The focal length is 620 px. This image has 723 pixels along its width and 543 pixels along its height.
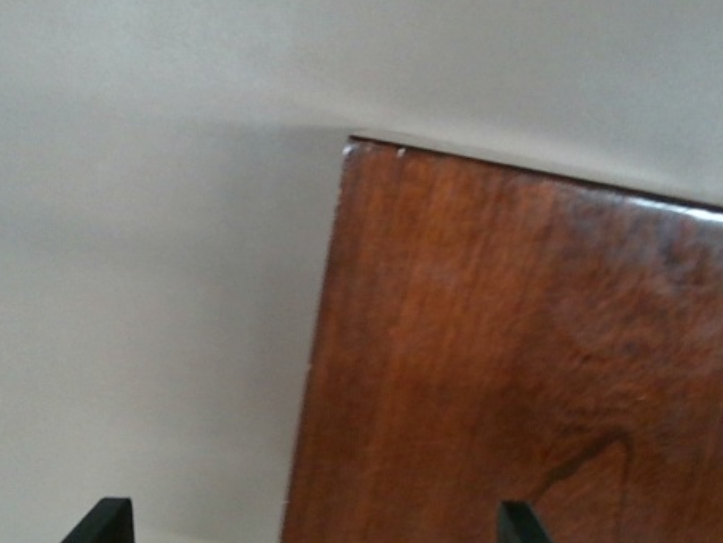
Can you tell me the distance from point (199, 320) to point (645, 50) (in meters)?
0.411

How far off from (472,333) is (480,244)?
0.143 ft

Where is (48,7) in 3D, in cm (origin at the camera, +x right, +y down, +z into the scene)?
(-24.5, -20.6, 48.5)

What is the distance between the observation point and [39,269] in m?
0.535

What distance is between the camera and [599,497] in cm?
31.2

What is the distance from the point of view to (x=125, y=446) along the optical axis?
56.9cm

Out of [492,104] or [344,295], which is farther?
[492,104]

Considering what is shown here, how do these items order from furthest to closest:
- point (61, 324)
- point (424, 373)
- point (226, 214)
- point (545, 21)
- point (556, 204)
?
point (61, 324), point (226, 214), point (545, 21), point (424, 373), point (556, 204)

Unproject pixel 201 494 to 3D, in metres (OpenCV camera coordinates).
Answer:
(-0.152, 0.212, 0.574)

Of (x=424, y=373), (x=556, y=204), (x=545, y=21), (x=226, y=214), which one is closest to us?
(x=556, y=204)

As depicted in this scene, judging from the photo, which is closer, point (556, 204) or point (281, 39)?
point (556, 204)

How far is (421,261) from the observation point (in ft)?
0.956

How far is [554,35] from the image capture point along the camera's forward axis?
1.513 ft

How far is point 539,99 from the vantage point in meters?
0.472

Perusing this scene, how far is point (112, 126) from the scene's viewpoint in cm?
50.2

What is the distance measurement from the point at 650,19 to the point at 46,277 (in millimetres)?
527

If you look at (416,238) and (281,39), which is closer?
(416,238)

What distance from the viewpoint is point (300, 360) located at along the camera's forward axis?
0.535 m

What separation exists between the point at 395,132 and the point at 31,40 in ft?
0.982

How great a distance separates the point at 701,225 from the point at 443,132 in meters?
0.239

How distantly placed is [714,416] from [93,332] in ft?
1.575

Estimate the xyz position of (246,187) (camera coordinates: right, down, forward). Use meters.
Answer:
(-0.094, -0.068, 0.505)

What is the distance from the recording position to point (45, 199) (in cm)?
52.1
